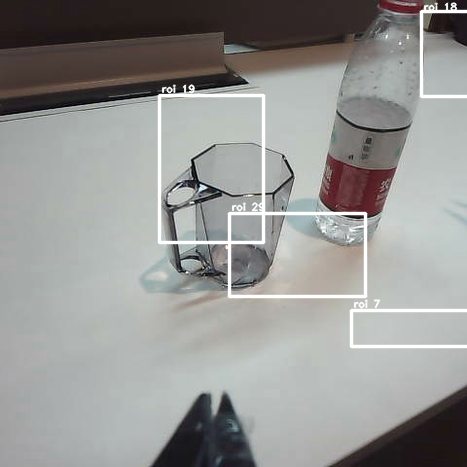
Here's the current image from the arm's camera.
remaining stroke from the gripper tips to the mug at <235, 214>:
23.2 centimetres
